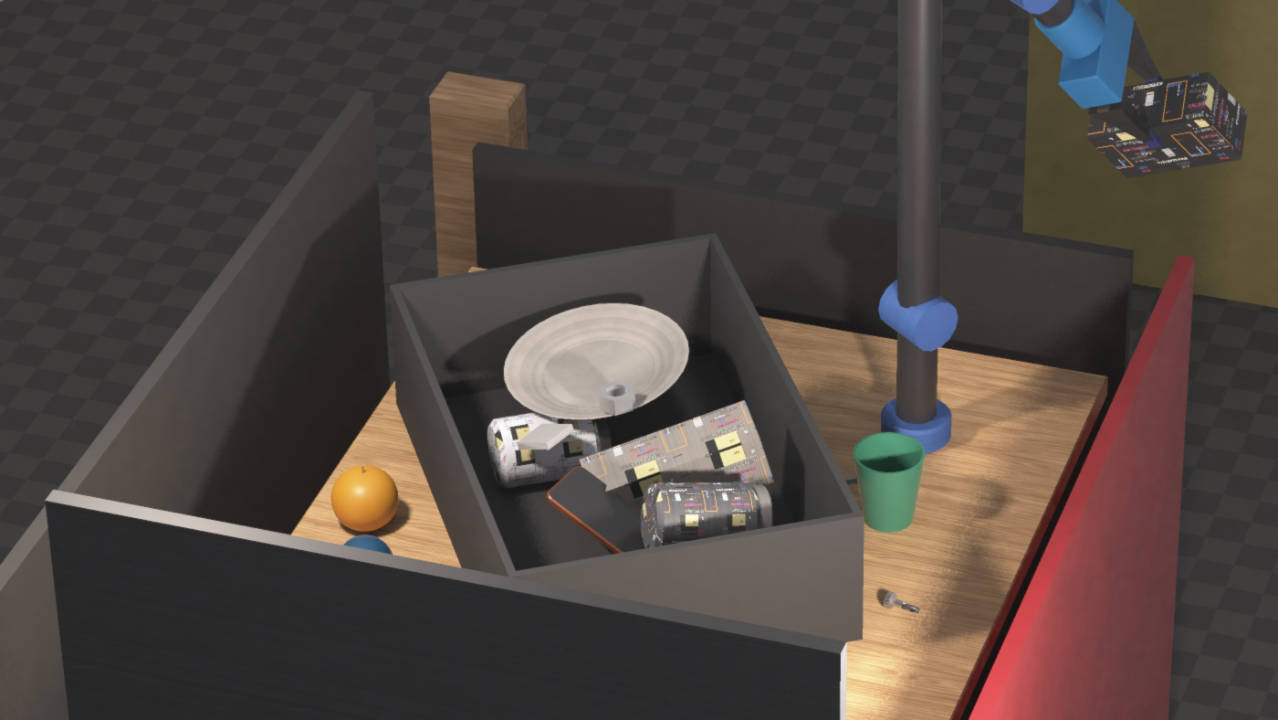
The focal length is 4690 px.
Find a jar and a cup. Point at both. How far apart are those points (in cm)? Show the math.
Jar: at (542, 461), depth ≈ 544.3 cm
Cup: at (888, 479), depth ≈ 534.8 cm
Offset across the image ≈ 39.6 cm
Depth offset = 544.3 − 534.8 = 9.5 cm
Straight-line distance = √(offset across the image² + depth offset²) = √(39.6² + 9.5²) = 40.7 cm
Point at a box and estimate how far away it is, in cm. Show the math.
Location: (1180, 125)
Opposite edges: (1087, 138), (1246, 112)
Size in pixels = √((1246 − 1087)² + (138 − 112)²) = 161 px
True size ≈ 18.9 cm
Distance = focal length × true size ÷ size in pixels = 4690 × 18.9 ÷ 161 = 550.6 cm
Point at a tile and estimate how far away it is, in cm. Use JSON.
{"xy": [545, 436], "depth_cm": 540.0}
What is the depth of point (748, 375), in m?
5.537
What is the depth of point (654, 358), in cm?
551.8
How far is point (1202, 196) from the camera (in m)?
7.082
